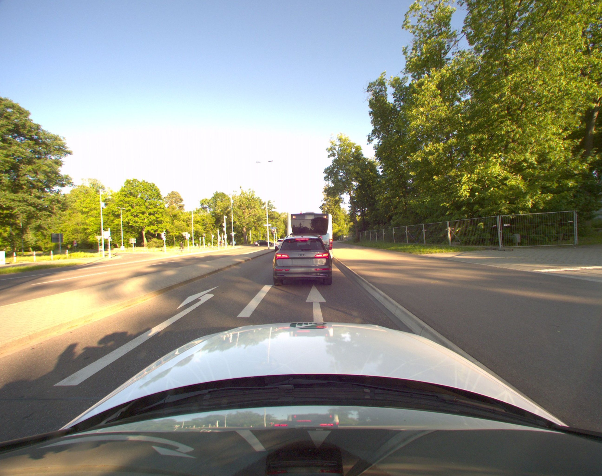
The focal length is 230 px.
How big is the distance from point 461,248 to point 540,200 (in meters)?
4.77

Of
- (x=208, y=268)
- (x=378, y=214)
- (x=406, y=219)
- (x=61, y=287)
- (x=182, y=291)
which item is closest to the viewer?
(x=182, y=291)

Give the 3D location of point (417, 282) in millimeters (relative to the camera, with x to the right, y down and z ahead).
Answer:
(3082, 1255, 6209)

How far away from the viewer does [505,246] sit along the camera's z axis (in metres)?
14.4

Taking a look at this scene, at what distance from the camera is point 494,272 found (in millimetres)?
6926

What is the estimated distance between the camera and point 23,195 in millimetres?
23740

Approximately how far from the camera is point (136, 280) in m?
7.84

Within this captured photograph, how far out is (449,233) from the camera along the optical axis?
1616 cm

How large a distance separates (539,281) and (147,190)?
82797mm

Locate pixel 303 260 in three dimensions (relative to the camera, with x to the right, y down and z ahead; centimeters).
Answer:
(-6, 69, 674)

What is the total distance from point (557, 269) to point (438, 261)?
3.74 meters

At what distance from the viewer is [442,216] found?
771 inches

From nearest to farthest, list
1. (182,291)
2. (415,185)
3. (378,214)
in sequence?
(182,291)
(415,185)
(378,214)

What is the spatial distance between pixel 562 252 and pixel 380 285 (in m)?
10.7

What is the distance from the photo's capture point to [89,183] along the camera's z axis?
6955 centimetres

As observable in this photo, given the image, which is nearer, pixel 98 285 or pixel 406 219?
pixel 98 285

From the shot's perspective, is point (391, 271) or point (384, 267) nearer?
point (391, 271)

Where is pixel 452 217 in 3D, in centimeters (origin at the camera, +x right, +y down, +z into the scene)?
(1109, -141, 1698)

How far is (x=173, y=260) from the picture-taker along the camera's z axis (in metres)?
18.1

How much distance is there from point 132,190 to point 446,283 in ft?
268

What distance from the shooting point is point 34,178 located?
2461 centimetres

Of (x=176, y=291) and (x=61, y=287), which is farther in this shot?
(x=61, y=287)

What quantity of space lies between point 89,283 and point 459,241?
20745 millimetres
